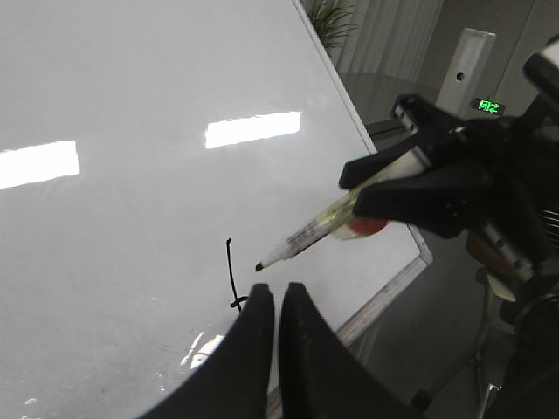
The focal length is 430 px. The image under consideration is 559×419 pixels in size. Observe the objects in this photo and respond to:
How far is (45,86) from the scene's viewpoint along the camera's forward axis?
289 millimetres

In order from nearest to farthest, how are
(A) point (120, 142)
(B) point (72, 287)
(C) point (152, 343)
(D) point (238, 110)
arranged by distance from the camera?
(B) point (72, 287) < (C) point (152, 343) < (A) point (120, 142) < (D) point (238, 110)

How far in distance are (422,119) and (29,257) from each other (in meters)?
0.273

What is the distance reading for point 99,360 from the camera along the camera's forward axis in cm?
24.7

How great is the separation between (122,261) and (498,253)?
0.769 ft

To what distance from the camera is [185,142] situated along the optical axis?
36.0 centimetres

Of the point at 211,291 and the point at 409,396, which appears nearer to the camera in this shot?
the point at 211,291

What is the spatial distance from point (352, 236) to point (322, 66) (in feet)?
1.293

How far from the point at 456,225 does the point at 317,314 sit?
20.0cm

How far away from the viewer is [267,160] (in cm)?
43.3

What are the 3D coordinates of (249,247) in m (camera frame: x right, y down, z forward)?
(-0.026, 0.047, 0.365)

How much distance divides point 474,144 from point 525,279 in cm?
8.6

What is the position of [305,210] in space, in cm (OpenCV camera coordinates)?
(2.6, 1.9, 44.3)

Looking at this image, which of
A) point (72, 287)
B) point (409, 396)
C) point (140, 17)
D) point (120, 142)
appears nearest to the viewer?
point (72, 287)

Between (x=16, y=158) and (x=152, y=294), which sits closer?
(x=16, y=158)

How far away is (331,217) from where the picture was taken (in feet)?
0.882

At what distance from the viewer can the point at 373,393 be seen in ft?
0.222

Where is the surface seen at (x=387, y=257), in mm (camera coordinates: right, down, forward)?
(130, 80, 523)

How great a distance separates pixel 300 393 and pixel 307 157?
16.81 inches

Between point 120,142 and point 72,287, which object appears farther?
point 120,142

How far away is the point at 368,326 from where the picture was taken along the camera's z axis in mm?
429

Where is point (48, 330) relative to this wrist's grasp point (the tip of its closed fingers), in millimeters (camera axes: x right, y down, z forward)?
(-124, 42, 118)

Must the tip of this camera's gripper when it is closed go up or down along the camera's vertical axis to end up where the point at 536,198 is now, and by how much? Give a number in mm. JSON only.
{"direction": "up", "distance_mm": 29}

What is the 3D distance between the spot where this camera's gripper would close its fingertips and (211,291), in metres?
0.212

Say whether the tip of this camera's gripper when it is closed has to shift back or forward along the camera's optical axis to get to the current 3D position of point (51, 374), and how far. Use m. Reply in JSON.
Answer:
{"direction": "forward", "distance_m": 0.111}

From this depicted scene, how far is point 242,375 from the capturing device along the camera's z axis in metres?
0.071

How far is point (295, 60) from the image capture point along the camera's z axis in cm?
56.6
